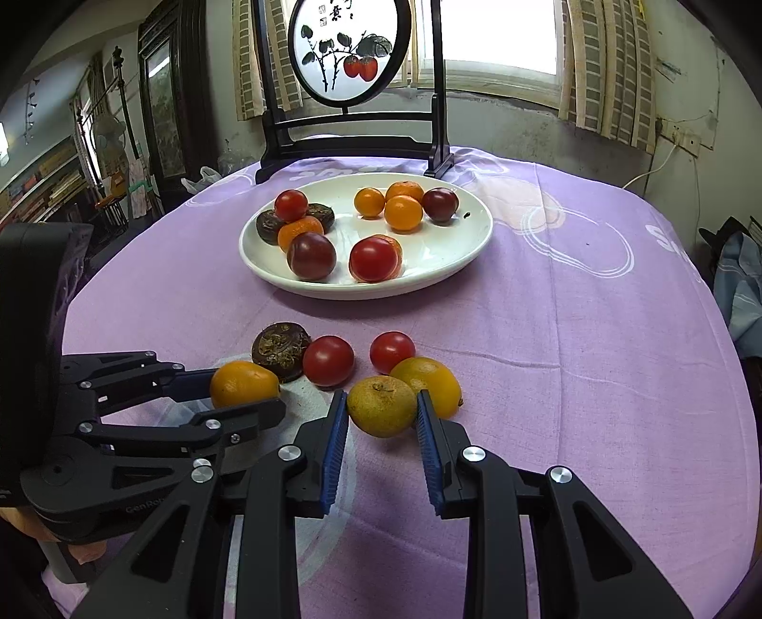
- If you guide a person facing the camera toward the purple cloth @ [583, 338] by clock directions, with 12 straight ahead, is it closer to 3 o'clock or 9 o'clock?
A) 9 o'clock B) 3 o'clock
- A)
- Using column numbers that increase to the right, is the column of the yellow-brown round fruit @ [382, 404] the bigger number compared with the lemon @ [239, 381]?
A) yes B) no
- A)
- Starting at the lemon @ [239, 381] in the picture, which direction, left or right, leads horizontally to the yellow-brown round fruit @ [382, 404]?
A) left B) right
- B)
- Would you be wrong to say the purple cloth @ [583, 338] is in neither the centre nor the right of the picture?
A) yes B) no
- A)
